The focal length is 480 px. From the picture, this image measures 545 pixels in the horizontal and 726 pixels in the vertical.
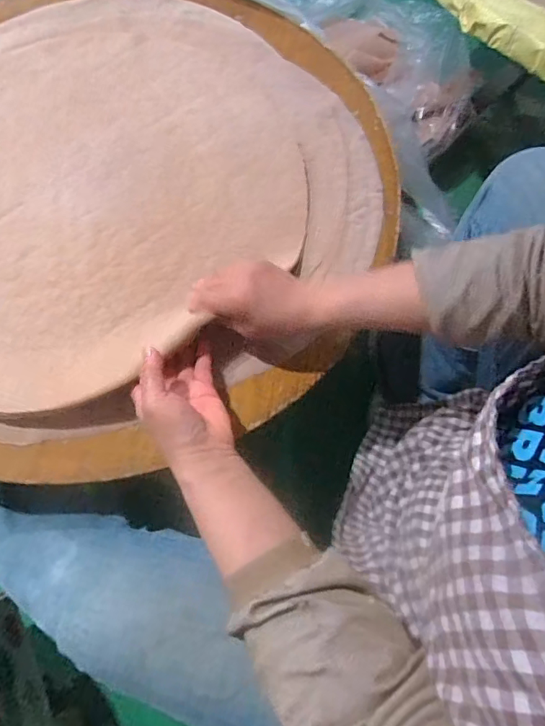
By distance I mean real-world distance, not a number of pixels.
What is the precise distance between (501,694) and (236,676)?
0.235 m

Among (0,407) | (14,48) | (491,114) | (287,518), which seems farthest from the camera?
(491,114)

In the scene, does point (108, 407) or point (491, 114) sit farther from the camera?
point (491, 114)

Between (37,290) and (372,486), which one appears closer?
(37,290)

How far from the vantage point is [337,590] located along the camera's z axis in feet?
1.212

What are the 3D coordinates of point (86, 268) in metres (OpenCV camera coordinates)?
(-0.210, -0.111, 0.514)

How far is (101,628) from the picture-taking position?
41.7 cm

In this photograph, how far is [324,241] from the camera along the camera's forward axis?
0.566 meters

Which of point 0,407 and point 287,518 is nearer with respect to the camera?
point 287,518

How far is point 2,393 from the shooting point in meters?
0.467

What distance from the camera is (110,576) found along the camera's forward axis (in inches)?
17.29

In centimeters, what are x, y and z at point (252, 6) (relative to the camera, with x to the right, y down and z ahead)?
(-3.1, -57.6, 66.2)

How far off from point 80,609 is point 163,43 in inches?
27.07

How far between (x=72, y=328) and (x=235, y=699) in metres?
0.349

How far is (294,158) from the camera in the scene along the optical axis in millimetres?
590

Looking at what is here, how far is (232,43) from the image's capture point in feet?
2.073

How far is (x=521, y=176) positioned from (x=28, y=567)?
0.625m

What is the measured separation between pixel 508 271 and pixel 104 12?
0.692 metres

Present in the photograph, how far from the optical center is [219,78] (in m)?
0.613

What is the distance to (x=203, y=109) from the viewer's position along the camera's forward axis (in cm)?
59.8

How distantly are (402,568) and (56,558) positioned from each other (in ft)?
1.019

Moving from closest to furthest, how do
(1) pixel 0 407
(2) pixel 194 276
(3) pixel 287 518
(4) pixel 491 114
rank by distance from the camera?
(3) pixel 287 518
(1) pixel 0 407
(2) pixel 194 276
(4) pixel 491 114

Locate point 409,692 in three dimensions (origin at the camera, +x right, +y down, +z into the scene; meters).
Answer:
(0.078, 0.183, 0.331)
